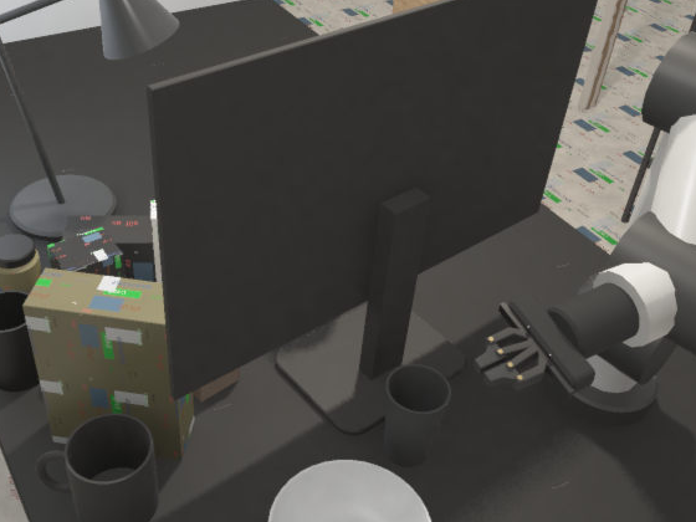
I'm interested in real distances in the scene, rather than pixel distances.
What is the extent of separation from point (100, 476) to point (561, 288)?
0.72 metres

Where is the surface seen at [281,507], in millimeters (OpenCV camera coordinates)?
(-72, 268, 903)

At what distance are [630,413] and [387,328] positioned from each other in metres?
0.32

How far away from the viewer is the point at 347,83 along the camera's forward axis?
78.7cm

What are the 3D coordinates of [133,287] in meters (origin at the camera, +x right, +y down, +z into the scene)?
(-0.227, 0.028, 0.870)

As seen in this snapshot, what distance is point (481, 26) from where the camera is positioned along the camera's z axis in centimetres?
87.6

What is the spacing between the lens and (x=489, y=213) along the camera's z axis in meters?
1.10

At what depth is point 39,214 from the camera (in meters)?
1.28

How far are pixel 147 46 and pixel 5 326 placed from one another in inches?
16.00

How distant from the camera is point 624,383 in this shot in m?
1.06

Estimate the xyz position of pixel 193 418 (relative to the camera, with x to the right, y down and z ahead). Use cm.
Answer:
(-18.9, 19.2, 101.2)

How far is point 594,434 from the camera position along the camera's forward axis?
1.06m

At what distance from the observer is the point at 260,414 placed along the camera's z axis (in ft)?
3.41

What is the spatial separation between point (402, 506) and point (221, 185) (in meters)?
0.42

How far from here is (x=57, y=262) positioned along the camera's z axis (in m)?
1.05

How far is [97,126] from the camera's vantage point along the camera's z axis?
4.998 feet

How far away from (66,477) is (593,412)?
2.111 feet
